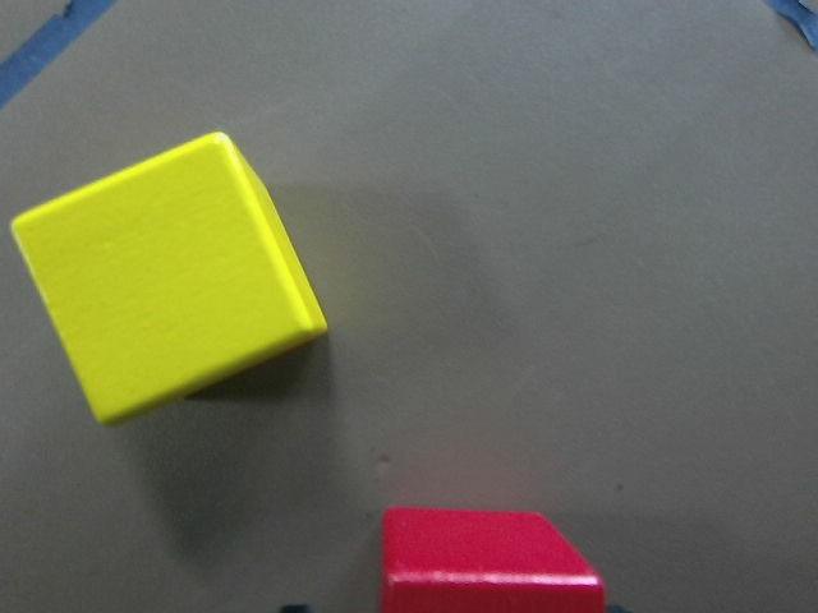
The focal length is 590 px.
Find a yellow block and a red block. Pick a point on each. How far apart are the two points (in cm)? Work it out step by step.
Yellow block: at (166, 268), depth ≈ 12.7 cm
Red block: at (450, 561), depth ≈ 13.8 cm
Offset across the image ≈ 9.1 cm
Depth offset = 13.8 - 12.7 = 1.1 cm
Distance = sqrt(offset across the image^2 + depth offset^2) = sqrt(9.1^2 + 1.1^2) = 9.2 cm
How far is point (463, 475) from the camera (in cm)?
17.8
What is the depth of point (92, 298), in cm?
12.5
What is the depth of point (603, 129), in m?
0.185
